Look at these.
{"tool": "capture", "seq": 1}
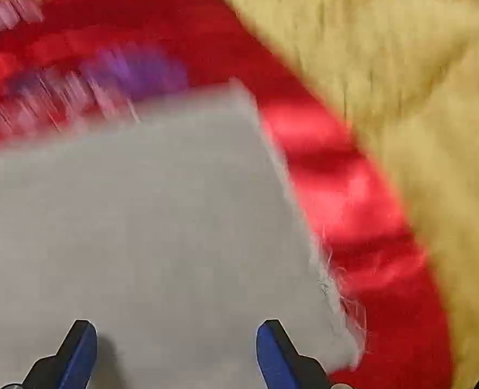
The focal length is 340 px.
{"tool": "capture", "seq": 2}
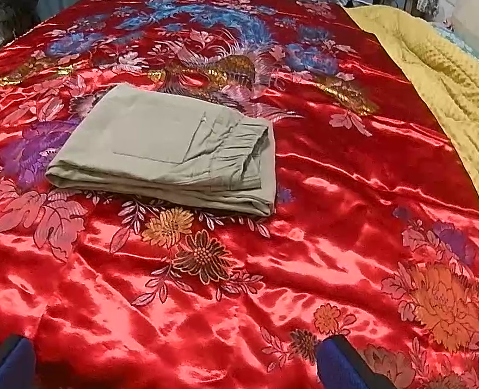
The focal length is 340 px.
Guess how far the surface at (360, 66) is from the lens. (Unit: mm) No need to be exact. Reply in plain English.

From the look of it, the surface at (360, 66) is 851 millimetres from the camera.

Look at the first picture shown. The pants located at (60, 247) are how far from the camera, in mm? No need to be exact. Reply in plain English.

The camera sees the pants located at (60, 247) at a depth of 138 millimetres.

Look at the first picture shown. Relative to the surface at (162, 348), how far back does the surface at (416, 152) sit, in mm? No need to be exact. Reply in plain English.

Depth-wise, the surface at (416, 152) exceeds the surface at (162, 348) by 87 millimetres.

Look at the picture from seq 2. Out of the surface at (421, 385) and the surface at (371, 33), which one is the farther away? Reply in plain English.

Looking at the surface at (421, 385) and the surface at (371, 33), the one further back is the surface at (371, 33).

